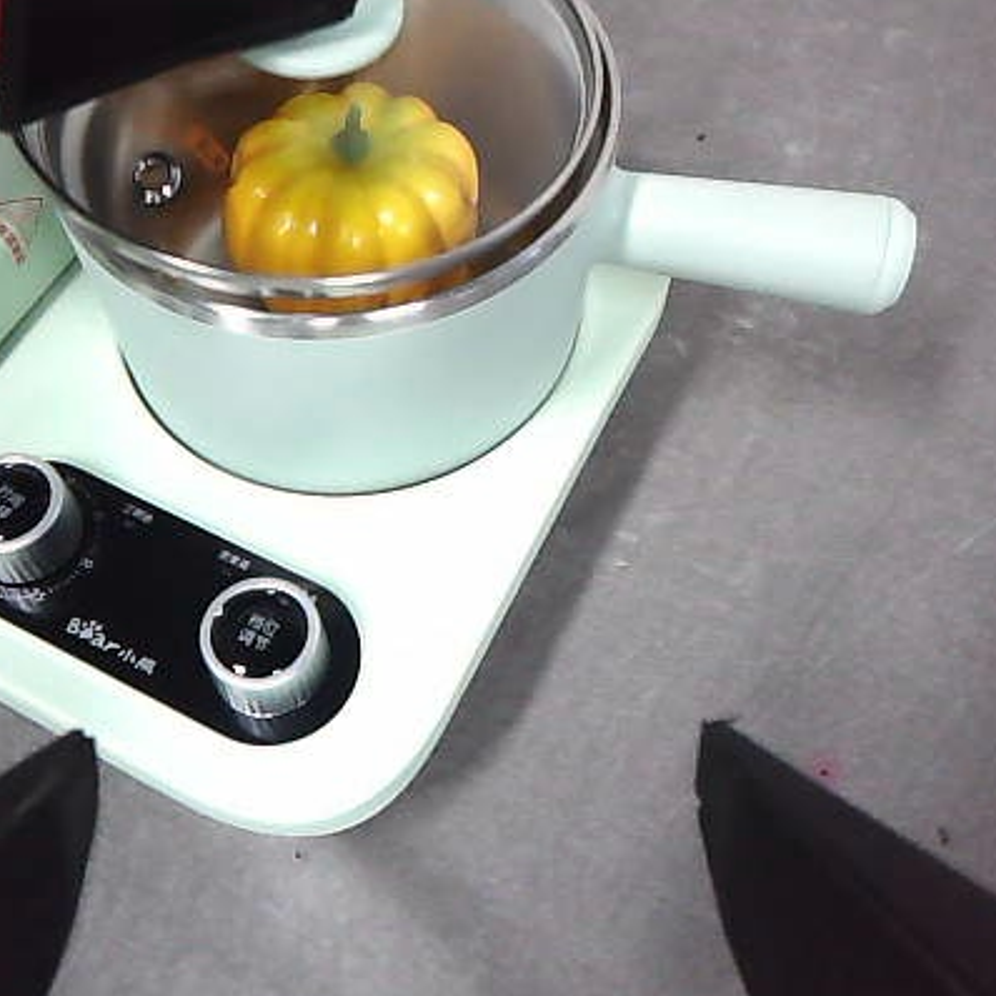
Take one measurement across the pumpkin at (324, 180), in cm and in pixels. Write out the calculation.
True size ≈ 7.4 cm
Edges: (231, 180), (476, 180)
Apparent size = 476 − 231 = 245 px
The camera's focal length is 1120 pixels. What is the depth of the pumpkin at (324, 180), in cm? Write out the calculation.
Distance from the camera = focal length × true size ÷ apparent size = 1120 × 7.4 ÷ 245 = 33.8 cm
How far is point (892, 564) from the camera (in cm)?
38.3
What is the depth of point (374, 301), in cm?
27.1
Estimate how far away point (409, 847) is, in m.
0.343
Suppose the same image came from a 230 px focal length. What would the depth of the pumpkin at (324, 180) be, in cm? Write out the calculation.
Distance from the camera = focal length × true size ÷ apparent size = 230 × 7.4 ÷ 245 = 6.9 cm
